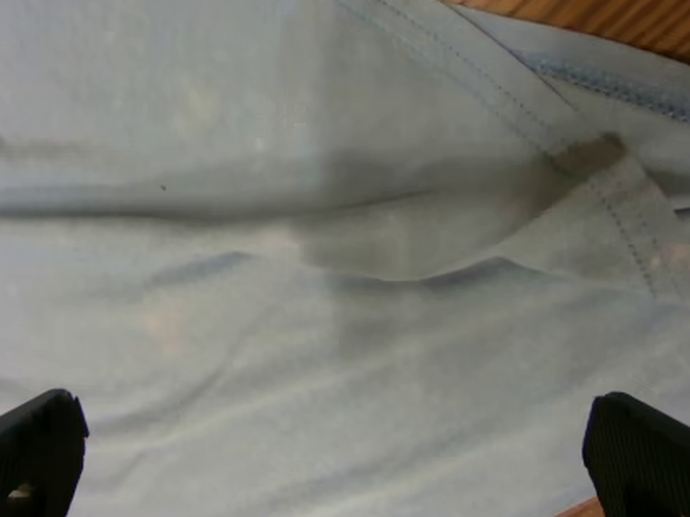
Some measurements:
So is the grey cloth at (x=256, y=196) left of the fingers, or right of them?
(1) left
(2) right
1

What's the distance to the grey cloth at (x=256, y=196) from the camera position?
(1) 38.1 cm
(2) 19.8 cm
(3) 73.2 cm
(4) 140.9 cm
2

